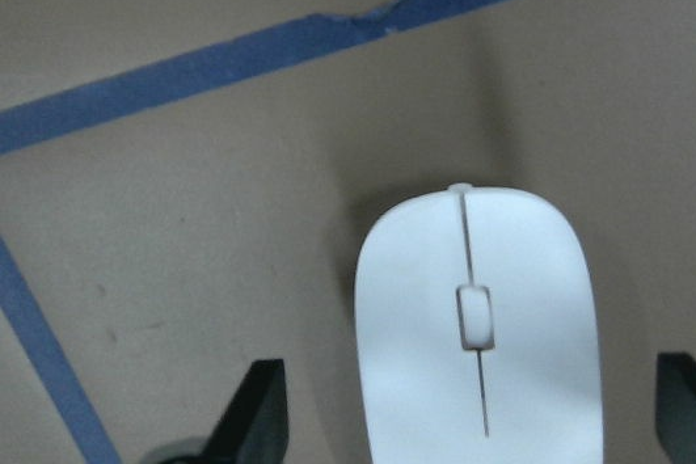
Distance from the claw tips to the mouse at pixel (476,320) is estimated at 3 centimeters.
